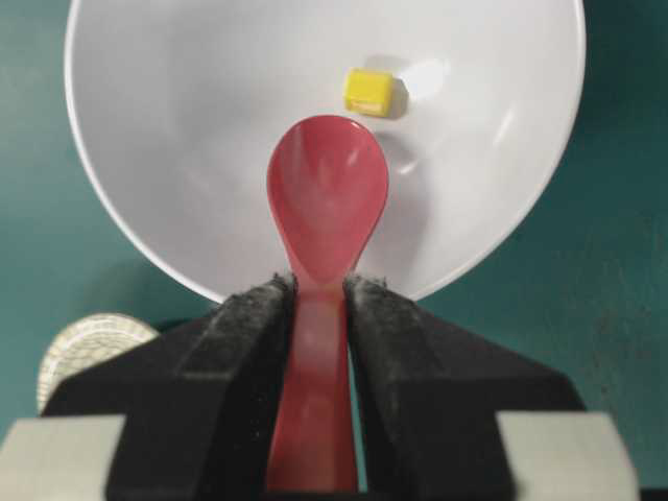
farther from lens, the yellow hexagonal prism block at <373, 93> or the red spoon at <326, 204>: The yellow hexagonal prism block.
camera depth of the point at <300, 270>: 15 centimetres.
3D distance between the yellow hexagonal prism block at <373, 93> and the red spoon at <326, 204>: 7 centimetres.
